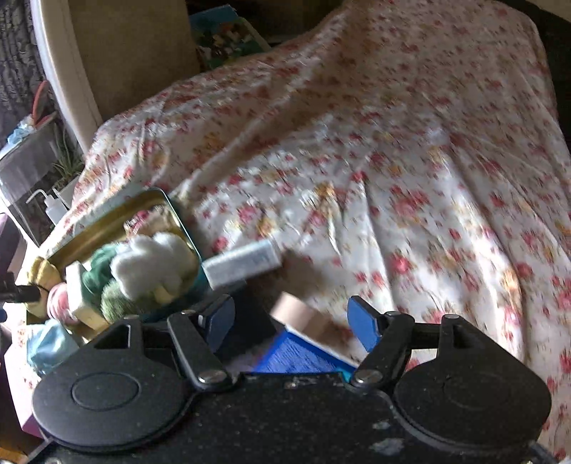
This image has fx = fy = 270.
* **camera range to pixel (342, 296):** 26.9 centimeters
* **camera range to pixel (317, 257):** 29.8 centimeters
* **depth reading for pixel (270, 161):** 40.5 centimeters
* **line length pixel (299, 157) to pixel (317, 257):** 18.0 centimeters
